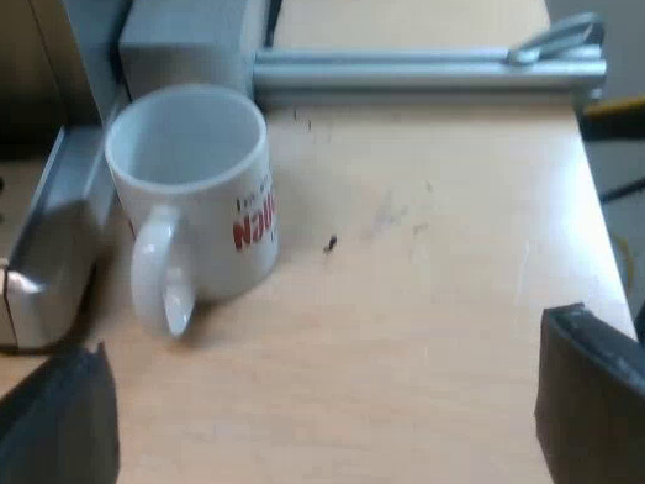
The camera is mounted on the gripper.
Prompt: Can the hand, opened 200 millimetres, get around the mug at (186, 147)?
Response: Yes

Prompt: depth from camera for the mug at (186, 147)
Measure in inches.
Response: Approximately 17.0 inches

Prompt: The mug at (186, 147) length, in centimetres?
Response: Approximately 12.0 centimetres

